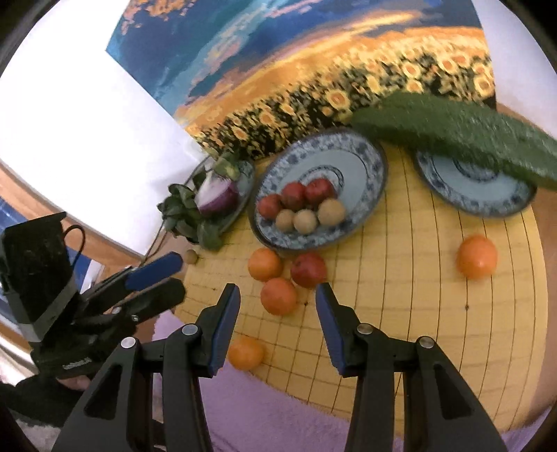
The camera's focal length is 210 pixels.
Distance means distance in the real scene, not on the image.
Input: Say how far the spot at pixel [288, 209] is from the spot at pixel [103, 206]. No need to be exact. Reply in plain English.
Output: The vector from the spot at pixel [288, 209] to the spot at pixel [103, 206] has a length of 19 in.
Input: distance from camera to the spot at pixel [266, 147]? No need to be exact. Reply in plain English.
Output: The camera depth at the spot at pixel [266, 147] is 13 in.
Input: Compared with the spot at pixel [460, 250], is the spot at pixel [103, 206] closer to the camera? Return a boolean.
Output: false
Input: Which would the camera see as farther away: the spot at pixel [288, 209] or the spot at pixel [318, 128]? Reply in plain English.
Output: As for the spot at pixel [288, 209] and the spot at pixel [318, 128], the farther away is the spot at pixel [318, 128].
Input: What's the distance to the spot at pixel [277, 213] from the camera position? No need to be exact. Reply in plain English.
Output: The spot at pixel [277, 213] is at a depth of 9 in.
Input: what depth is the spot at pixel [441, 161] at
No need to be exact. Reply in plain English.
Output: From the look of it, the spot at pixel [441, 161] is 6 in from the camera.
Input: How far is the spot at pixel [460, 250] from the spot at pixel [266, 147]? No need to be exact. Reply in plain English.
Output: The Euclidean distance from the spot at pixel [460, 250] to the spot at pixel [266, 147] measures 12 in.
